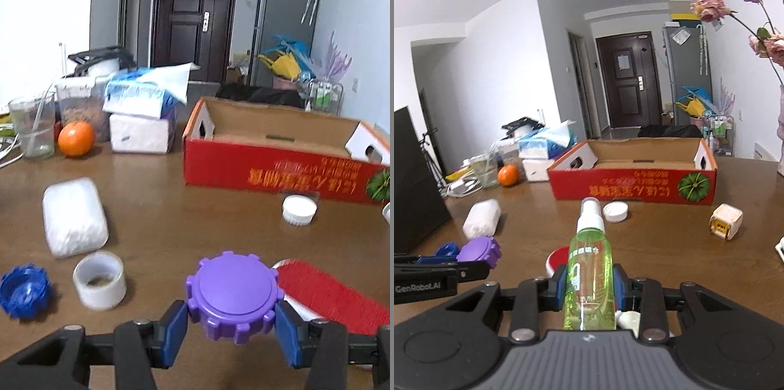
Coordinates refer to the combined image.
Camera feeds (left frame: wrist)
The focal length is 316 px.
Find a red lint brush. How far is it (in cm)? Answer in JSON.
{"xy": [331, 299], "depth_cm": 24.8}
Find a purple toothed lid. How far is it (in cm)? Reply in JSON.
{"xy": [234, 302], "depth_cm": 15.2}
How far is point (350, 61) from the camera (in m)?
1.792
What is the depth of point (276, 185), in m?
0.425
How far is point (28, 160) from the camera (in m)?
0.459
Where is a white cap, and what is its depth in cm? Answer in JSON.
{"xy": [299, 209], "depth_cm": 38.1}
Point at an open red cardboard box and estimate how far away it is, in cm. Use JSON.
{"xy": [293, 160], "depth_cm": 40.0}
